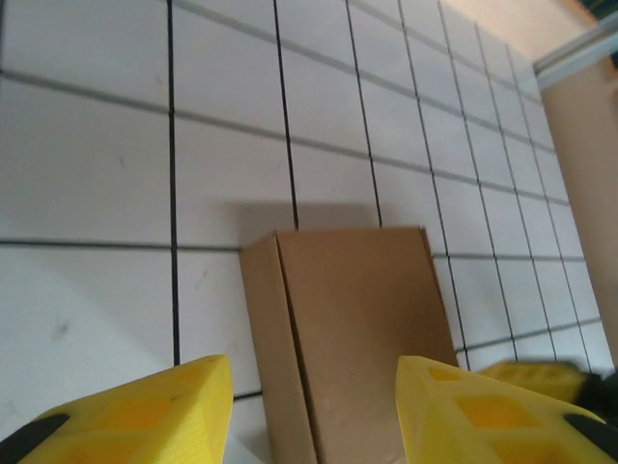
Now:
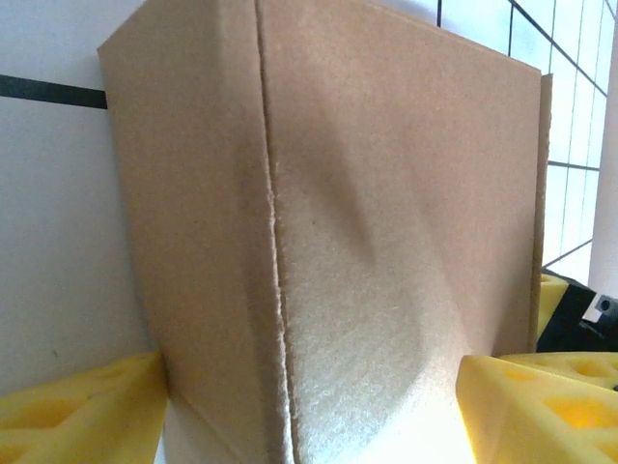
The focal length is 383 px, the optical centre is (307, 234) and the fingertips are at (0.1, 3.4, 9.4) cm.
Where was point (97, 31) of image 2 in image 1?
[240, 228]
